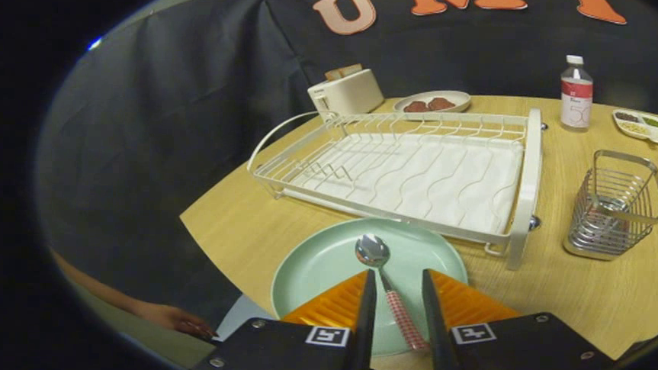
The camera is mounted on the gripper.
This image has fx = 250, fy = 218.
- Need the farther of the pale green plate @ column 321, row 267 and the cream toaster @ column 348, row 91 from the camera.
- The cream toaster.
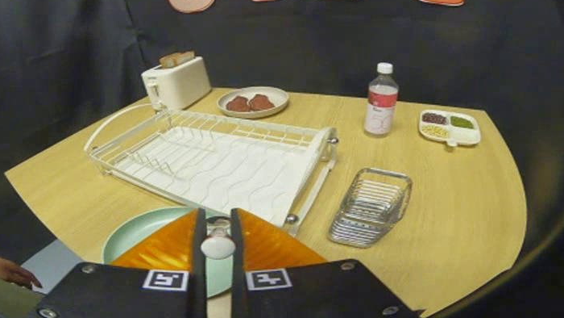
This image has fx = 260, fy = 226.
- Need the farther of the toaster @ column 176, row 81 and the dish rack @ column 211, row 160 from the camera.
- The toaster.
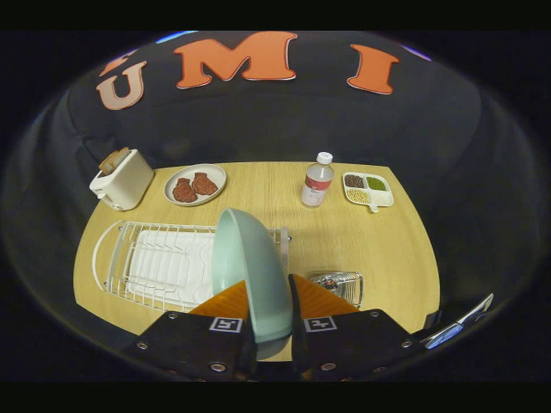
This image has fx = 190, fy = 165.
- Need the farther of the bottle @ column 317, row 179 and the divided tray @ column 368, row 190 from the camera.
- The divided tray.
